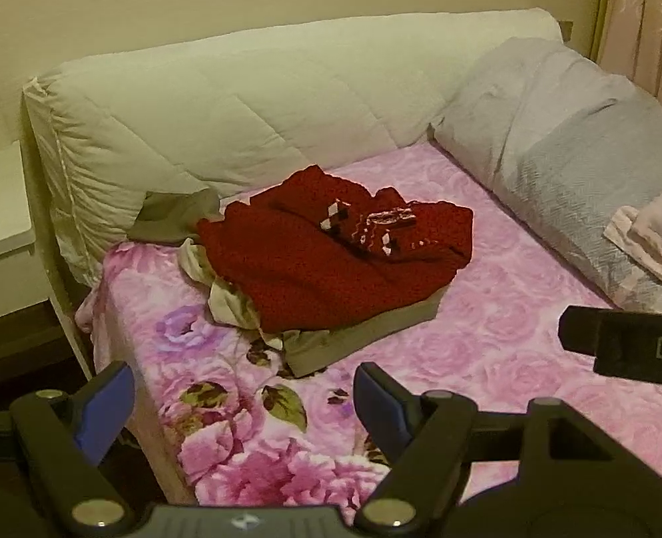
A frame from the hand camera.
the spot at pixel (x=64, y=321)/the spot at pixel (x=489, y=50) closer to camera ... the spot at pixel (x=64, y=321)
measured depth of the spot at pixel (x=126, y=63) ... 75.4 cm
the spot at pixel (x=380, y=276) distance from lens ... 76.1 cm
the spot at pixel (x=128, y=327) distance to camera ... 67.4 cm
the spot at pixel (x=292, y=339) camera depth ... 65.0 cm
